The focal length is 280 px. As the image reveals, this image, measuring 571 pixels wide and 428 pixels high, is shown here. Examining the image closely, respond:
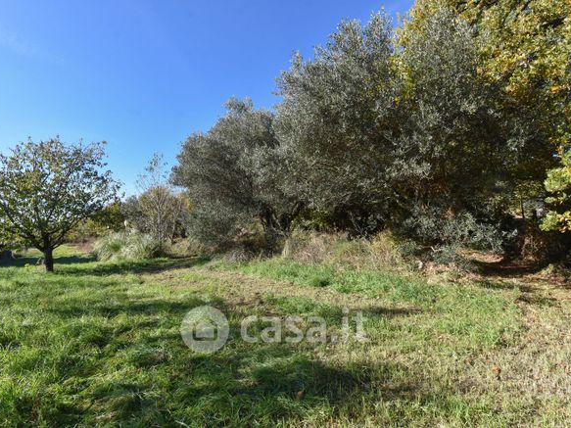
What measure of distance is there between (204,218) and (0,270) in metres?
6.97

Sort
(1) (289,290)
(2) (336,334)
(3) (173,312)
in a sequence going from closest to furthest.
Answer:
(2) (336,334) → (3) (173,312) → (1) (289,290)

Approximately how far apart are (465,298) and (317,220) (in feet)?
21.0

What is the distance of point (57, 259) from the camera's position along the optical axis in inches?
633

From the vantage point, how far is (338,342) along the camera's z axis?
3468mm

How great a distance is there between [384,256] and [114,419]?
265 inches

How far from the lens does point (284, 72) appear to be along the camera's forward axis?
290 inches

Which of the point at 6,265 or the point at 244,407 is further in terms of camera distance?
the point at 6,265

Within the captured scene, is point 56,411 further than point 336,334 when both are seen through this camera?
No

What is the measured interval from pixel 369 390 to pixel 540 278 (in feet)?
20.6

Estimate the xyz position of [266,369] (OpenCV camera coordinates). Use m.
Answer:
(-0.19, 1.51, 2.74)

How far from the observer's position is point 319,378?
2.63 meters

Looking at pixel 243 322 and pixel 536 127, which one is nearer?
pixel 243 322

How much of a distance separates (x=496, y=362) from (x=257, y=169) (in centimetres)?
754

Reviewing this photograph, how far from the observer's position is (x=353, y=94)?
257 inches

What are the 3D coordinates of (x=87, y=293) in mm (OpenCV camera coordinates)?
(-4254, 1702, 5904)

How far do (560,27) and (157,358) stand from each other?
1003cm

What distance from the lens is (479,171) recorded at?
6.98 m

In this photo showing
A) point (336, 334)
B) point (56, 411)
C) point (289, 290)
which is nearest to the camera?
point (56, 411)

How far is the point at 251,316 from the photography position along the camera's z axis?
4.34m

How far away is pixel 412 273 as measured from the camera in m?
6.78

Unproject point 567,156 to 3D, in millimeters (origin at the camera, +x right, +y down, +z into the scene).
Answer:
(4532, -931, 4744)

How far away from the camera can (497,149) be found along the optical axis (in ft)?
21.7
